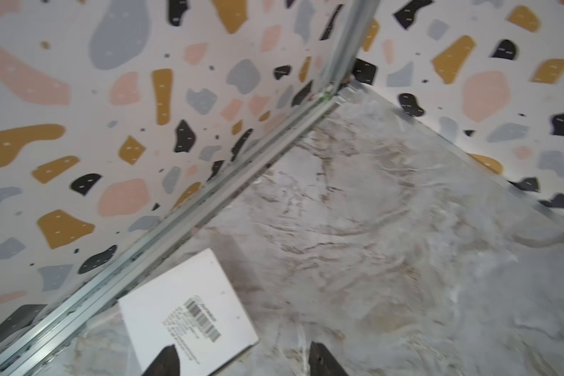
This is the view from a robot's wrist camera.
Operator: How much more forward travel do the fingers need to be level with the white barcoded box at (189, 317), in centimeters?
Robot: Something like 8.5 cm.
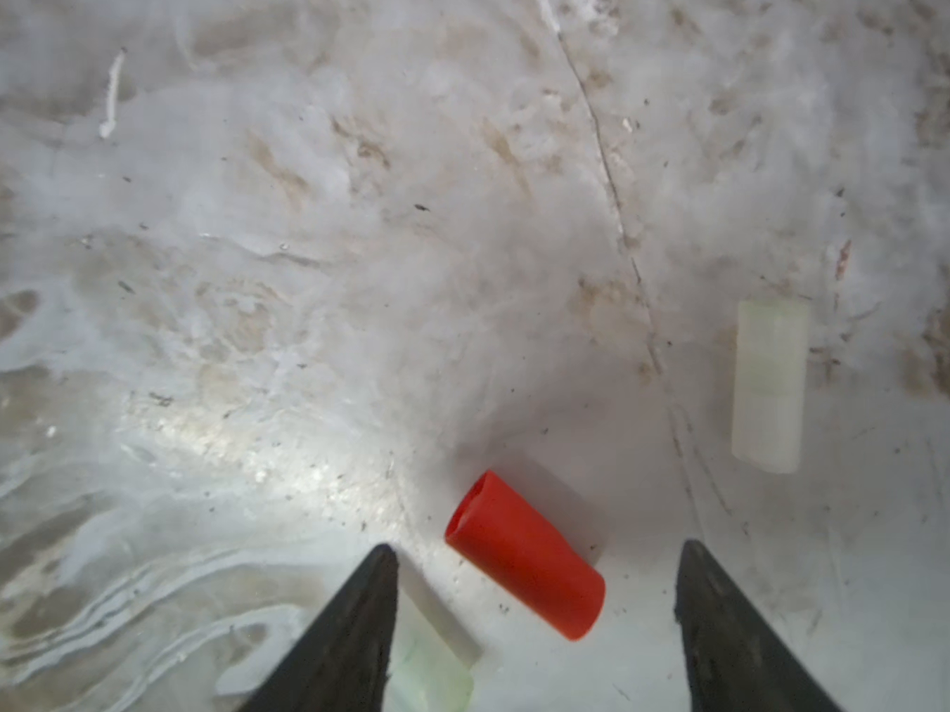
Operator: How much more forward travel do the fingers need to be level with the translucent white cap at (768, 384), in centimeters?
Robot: Something like 3.4 cm.
